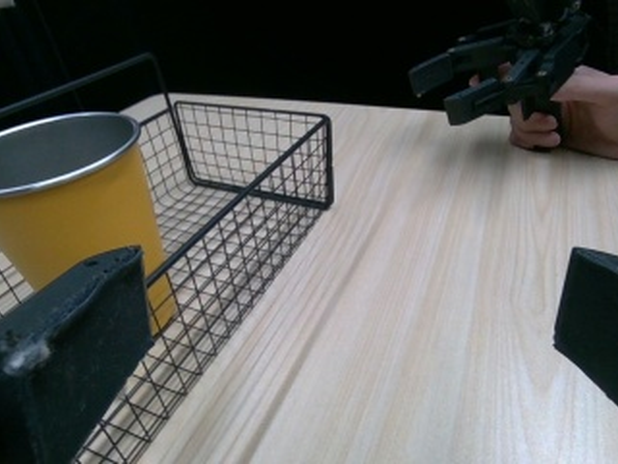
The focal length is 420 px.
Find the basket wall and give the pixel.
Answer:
(273,145)

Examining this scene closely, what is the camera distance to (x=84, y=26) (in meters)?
1.28

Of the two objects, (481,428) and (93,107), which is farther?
(93,107)

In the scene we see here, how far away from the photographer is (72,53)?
4.332 ft

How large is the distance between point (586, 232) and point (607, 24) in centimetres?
17.4

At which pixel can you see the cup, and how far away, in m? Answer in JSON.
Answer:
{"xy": [60, 207], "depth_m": 0.173}

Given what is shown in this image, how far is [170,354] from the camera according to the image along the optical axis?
0.22 metres

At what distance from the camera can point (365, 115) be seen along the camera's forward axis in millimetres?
503

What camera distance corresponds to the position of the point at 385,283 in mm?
267

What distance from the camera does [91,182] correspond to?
174 mm

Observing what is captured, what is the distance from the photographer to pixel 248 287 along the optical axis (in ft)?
0.90

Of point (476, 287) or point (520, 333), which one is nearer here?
point (520, 333)

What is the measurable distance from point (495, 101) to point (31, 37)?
2398mm

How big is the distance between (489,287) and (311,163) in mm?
214

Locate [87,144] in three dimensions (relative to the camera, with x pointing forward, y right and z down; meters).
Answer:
(0.232, -0.123, -0.049)

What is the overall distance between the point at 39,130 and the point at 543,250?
0.32 meters

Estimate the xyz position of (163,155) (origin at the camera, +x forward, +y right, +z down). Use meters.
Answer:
(0.456, -0.159, -0.083)

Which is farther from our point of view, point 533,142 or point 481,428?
point 533,142

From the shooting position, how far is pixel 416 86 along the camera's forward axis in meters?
0.39
